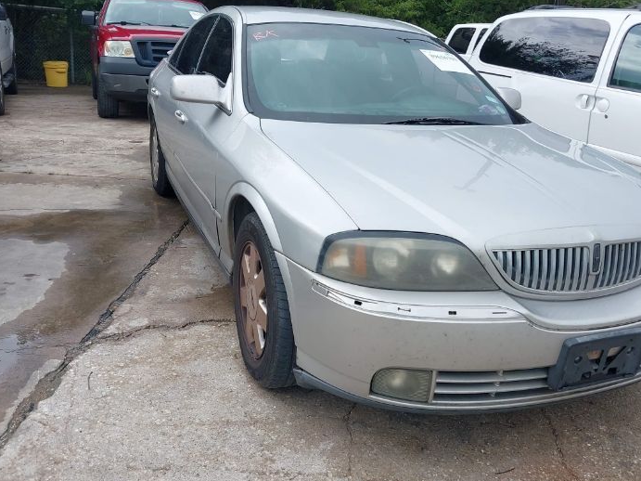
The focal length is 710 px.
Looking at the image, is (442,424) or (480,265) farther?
(442,424)

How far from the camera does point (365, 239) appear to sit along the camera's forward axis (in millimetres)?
2292

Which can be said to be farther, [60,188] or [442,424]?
[60,188]

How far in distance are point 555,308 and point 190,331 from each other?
5.88 feet

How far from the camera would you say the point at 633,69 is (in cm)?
524

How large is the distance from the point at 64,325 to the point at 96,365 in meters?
0.47

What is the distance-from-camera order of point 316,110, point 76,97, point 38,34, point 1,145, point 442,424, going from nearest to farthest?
point 442,424, point 316,110, point 1,145, point 76,97, point 38,34

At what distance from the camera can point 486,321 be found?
223 cm

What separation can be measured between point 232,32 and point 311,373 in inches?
84.5

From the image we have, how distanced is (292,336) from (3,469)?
3.47 ft

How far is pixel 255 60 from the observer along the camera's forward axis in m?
3.56

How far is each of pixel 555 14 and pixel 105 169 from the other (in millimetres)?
4277

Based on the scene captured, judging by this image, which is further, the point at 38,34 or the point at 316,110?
the point at 38,34

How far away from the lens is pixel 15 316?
137 inches

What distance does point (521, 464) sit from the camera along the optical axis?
8.38ft

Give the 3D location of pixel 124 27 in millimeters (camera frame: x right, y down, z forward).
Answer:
(-2552, -2776, 9236)

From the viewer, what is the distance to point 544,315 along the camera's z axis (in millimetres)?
2298

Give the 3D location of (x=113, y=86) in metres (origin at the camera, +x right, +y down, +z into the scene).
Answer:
(-2.69, -2.00, 9.22)

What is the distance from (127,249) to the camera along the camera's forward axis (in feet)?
14.8

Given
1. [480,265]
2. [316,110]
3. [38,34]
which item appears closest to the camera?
[480,265]

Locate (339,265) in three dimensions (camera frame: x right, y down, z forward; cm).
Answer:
(6, 8, 231)

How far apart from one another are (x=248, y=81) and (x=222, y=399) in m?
1.52

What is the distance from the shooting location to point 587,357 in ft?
7.75
